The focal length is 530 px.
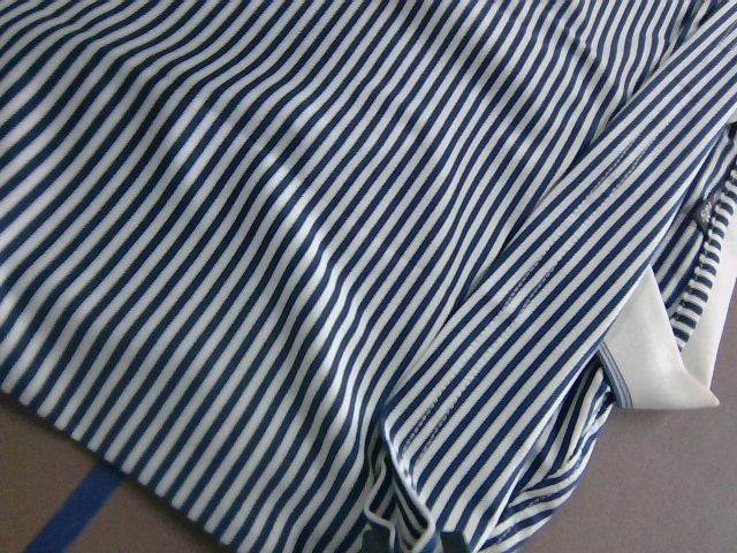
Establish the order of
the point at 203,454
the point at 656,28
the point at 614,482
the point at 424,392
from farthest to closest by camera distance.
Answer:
the point at 656,28 → the point at 614,482 → the point at 424,392 → the point at 203,454

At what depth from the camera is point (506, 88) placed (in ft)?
0.758

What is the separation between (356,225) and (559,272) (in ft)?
0.281

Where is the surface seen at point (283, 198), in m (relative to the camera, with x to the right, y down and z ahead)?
(-0.031, -0.028, 0.194)

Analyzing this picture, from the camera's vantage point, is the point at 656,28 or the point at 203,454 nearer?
the point at 203,454

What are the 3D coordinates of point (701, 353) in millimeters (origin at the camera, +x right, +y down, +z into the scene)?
(145, 34, 232)

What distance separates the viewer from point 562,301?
214 mm

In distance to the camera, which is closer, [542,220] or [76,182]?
[76,182]

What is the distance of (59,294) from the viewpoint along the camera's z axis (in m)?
0.170

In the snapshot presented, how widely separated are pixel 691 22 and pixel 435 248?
0.188 metres

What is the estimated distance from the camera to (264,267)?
7.39 inches

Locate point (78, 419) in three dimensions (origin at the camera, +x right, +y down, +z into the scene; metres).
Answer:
(-0.092, 0.046, 0.168)

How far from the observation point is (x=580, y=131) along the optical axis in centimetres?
23.7

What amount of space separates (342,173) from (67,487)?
140mm

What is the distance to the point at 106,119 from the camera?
0.600 feet

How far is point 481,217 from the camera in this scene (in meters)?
0.219

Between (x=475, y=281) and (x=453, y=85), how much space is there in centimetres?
8.4

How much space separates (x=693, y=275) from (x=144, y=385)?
0.230 m

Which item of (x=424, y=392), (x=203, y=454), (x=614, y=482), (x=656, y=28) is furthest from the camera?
(x=656, y=28)

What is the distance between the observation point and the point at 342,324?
19.1 cm

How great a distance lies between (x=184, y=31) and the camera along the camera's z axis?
19.8 cm

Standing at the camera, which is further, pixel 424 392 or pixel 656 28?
pixel 656 28

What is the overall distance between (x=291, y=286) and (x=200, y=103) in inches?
2.90
